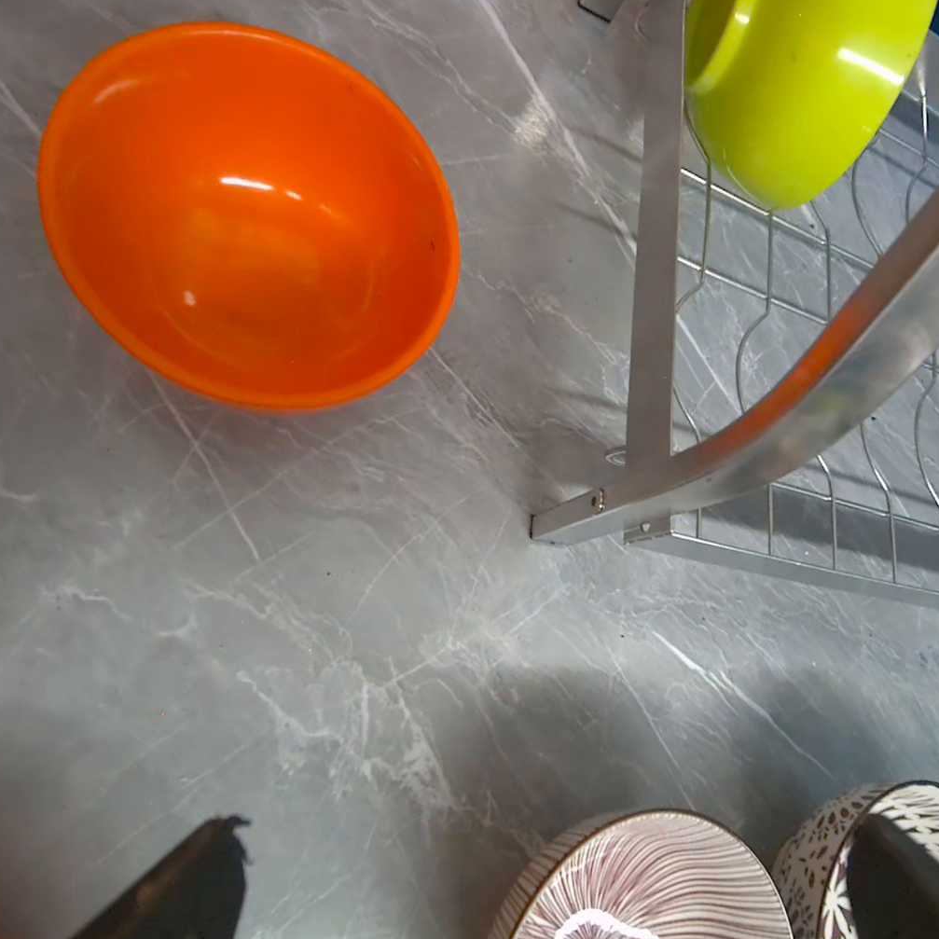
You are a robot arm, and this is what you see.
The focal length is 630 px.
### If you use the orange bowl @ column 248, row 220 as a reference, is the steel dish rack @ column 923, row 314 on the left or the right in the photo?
right

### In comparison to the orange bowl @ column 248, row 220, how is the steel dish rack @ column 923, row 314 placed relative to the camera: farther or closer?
closer

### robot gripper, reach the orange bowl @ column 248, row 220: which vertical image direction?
up

